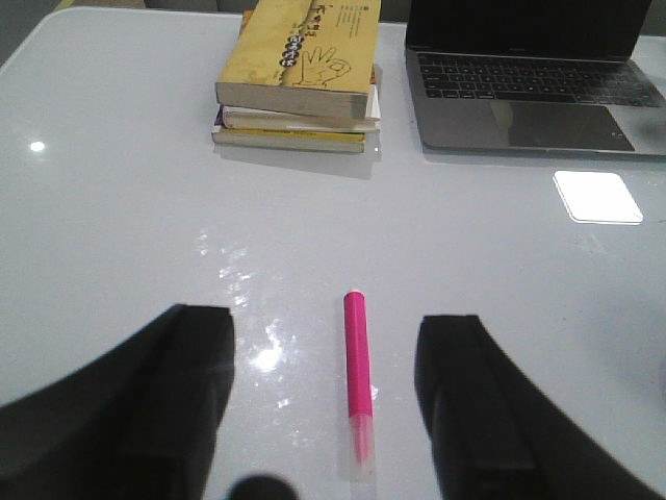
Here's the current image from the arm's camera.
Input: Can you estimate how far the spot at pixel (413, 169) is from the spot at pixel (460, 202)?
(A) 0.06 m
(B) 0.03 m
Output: A
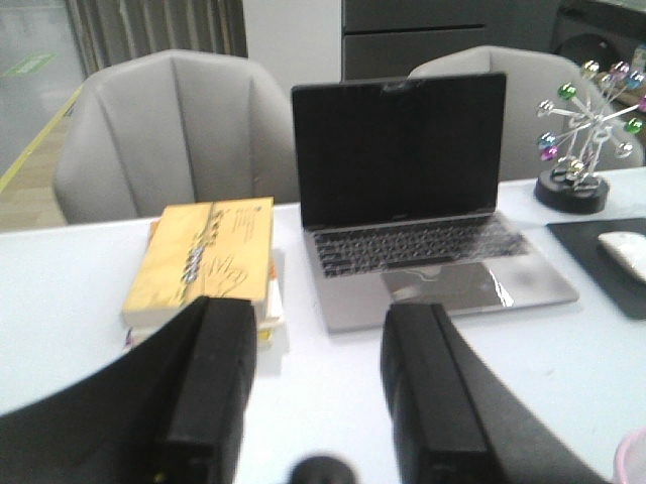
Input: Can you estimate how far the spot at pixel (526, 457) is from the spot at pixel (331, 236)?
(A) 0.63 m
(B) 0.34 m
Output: A
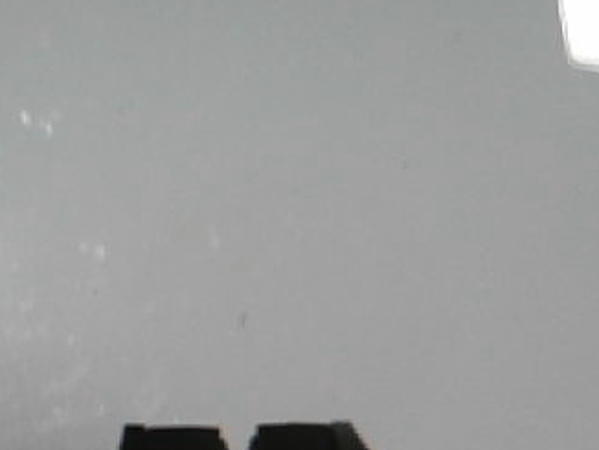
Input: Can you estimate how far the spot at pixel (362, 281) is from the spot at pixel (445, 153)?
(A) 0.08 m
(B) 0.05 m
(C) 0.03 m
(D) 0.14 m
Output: A
